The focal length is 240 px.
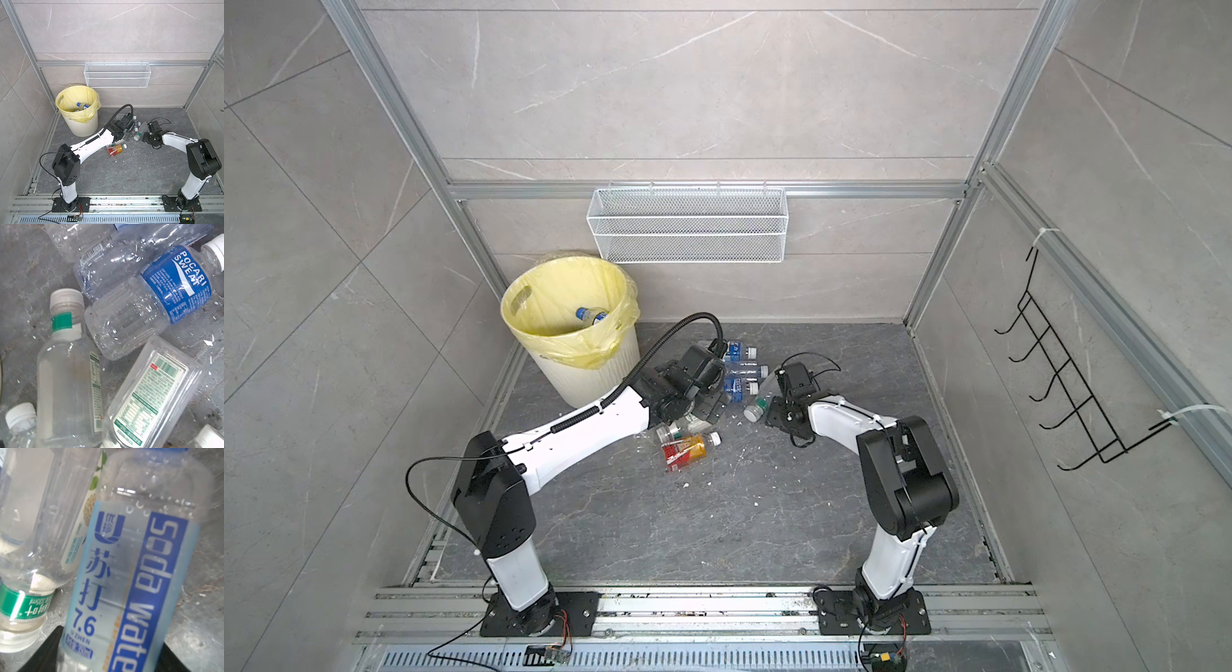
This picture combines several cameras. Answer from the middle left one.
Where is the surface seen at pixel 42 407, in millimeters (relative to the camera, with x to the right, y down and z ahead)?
(-67, 64, 236)

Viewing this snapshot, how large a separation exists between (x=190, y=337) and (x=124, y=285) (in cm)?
9.2

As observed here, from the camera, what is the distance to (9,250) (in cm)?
36.5

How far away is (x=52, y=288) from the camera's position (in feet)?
1.080

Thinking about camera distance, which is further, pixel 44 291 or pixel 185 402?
pixel 44 291

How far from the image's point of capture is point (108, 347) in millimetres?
231

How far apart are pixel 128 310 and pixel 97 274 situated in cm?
6.0

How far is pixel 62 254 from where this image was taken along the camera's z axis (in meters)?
0.278

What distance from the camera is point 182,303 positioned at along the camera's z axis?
0.216m

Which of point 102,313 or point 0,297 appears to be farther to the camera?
point 0,297

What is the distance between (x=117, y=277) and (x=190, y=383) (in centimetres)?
12.6

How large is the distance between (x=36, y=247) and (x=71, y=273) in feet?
0.249

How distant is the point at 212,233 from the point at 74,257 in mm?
166

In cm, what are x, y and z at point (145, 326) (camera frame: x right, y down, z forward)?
(3.3, -0.9, 22.4)

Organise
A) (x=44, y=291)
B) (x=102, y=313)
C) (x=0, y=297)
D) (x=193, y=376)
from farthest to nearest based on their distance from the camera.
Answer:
(x=0, y=297), (x=44, y=291), (x=102, y=313), (x=193, y=376)

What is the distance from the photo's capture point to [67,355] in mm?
248

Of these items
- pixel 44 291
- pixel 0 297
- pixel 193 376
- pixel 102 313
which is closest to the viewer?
pixel 193 376

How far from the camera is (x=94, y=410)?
0.237 metres

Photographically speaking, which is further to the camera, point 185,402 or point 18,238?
point 18,238

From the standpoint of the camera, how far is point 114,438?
21.5 cm

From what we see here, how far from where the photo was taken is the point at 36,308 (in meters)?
0.332

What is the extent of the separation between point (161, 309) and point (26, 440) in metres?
0.225

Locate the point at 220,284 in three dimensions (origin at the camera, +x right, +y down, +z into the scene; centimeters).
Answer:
(12.2, -5.5, 25.6)
